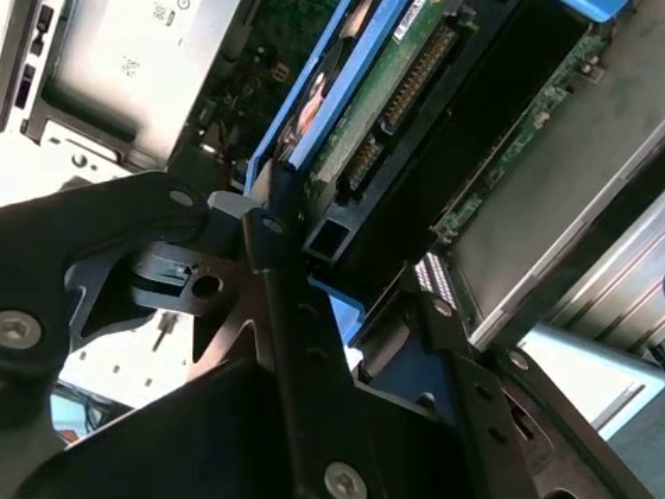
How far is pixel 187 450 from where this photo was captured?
0.066m

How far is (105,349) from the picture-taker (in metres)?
0.598

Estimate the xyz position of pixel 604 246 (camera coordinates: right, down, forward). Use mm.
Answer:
(162, -2, 344)

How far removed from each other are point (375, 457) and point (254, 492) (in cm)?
1.6

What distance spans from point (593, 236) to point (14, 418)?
34.0 cm

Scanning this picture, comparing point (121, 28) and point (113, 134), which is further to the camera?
point (113, 134)

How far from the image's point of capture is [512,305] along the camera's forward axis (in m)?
0.367

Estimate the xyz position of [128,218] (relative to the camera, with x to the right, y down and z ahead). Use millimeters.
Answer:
(-37, -6, 98)

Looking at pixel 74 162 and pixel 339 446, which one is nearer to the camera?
pixel 339 446

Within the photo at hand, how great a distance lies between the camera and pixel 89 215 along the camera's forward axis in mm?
93

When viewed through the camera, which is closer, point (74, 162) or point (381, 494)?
point (381, 494)

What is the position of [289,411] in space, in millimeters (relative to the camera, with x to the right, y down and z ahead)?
(-6, 21, 72)

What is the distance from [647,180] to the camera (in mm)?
326

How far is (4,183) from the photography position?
1.632ft

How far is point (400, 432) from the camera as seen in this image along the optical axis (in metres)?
0.087

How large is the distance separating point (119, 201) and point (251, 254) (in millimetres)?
27

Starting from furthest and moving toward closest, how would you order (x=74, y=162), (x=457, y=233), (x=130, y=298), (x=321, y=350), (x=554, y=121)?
1. (x=457, y=233)
2. (x=554, y=121)
3. (x=74, y=162)
4. (x=130, y=298)
5. (x=321, y=350)

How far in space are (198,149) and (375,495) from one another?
380 mm

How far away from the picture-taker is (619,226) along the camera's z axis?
338mm

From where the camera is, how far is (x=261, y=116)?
449 mm

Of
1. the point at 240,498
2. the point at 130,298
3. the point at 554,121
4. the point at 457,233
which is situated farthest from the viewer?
the point at 457,233

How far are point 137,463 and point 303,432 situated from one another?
0.020 meters

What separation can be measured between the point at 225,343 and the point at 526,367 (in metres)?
0.066
